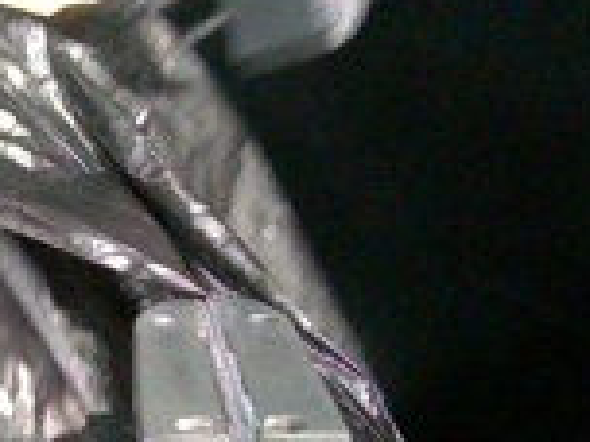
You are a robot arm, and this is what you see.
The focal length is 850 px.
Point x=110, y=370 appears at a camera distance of 12 centimeters.
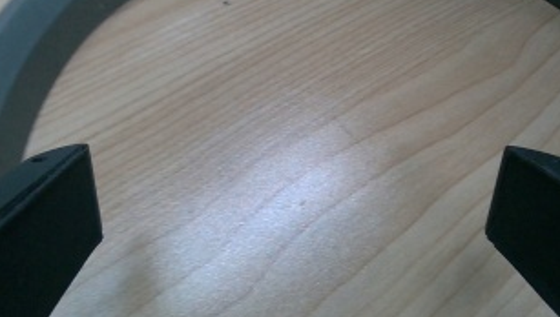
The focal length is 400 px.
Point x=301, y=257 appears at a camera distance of 12 centimeters.
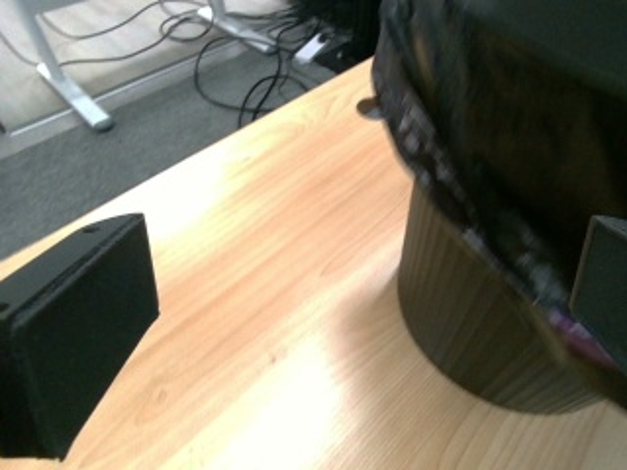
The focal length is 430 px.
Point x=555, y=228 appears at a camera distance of 16 centimeters.
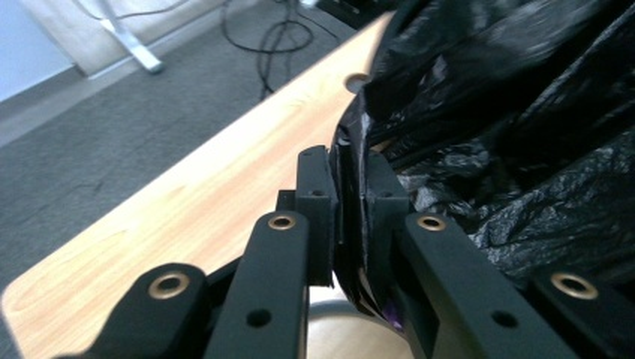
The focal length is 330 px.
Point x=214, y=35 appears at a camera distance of 162 centimeters.
